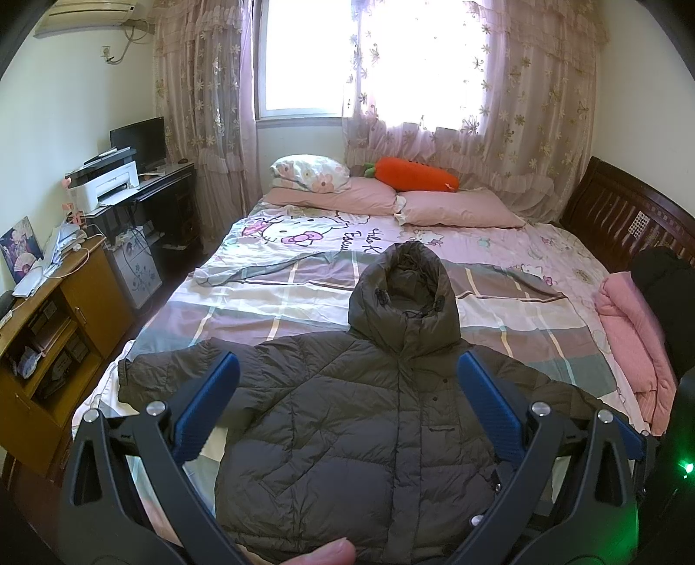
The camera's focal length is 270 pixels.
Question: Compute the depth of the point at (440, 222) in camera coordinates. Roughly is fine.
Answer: roughly 1.4 m

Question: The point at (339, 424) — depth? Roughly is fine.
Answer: roughly 0.5 m

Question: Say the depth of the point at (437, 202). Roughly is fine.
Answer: roughly 1.4 m

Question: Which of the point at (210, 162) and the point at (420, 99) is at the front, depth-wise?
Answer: the point at (420, 99)

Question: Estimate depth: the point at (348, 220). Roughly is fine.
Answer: roughly 1.4 m

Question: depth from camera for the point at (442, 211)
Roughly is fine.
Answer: roughly 1.4 m

